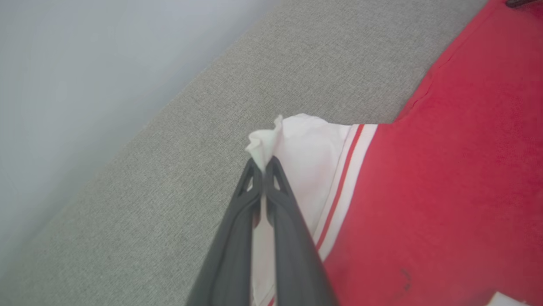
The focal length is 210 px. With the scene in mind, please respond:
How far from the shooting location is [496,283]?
145 mm

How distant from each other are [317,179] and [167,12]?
12.18 inches

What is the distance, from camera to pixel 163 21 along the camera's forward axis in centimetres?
29.3

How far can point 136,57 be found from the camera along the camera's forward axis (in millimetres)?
307

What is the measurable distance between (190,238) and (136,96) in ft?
0.935

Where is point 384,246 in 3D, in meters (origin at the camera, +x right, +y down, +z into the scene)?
(0.086, 0.071, 0.161)

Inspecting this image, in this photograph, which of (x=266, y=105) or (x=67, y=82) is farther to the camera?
(x=67, y=82)

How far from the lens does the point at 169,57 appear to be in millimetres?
339

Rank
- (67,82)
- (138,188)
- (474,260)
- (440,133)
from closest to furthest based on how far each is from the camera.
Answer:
1. (474,260)
2. (440,133)
3. (138,188)
4. (67,82)

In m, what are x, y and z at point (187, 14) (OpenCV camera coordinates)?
(-0.126, -0.209, 0.307)

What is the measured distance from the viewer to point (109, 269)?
19.0 centimetres

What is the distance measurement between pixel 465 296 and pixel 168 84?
45.6 cm

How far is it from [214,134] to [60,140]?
295 millimetres

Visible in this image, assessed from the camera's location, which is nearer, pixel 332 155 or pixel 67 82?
pixel 332 155

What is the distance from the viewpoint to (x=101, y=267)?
7.56 inches

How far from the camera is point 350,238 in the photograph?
16.6 centimetres

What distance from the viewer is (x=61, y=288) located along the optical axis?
19.2 cm
